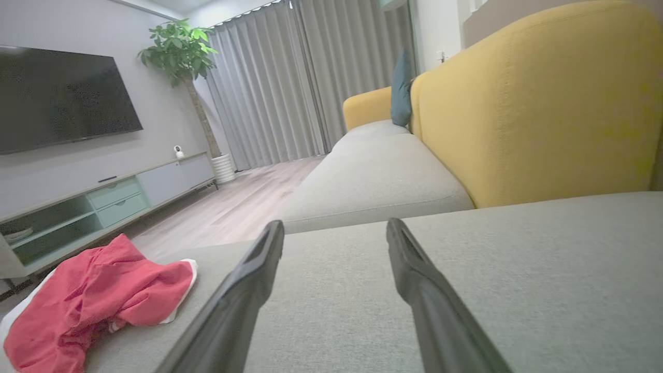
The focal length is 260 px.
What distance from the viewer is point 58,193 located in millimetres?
1902

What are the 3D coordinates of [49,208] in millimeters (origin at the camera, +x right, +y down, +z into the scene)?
(-1908, 7, 1637)

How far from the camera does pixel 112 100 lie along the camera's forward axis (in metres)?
2.31

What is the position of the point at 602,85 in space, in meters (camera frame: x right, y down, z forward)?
(0.466, -0.210, 0.414)

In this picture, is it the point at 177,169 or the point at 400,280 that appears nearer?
the point at 400,280

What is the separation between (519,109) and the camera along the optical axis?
46.1cm

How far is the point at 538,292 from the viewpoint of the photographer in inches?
9.26

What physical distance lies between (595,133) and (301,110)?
3.62m

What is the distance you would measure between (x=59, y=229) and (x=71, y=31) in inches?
70.24

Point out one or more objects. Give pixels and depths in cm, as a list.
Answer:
- red garment [98, 296]: 32.7 cm
- potted plant [181, 51]: 288.1 cm
- TV cabinet [103, 202]: 190.6 cm

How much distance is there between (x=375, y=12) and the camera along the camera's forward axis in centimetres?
311.5

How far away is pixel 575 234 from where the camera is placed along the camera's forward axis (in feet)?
0.99

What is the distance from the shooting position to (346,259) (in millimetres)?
363

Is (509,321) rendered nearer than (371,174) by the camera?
Yes

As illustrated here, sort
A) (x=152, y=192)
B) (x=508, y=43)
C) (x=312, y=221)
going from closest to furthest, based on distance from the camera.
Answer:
1. (x=508, y=43)
2. (x=312, y=221)
3. (x=152, y=192)

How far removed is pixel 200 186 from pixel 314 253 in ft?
9.58

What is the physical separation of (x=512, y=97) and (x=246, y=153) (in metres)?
4.09

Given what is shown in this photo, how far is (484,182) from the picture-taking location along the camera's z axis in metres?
0.58
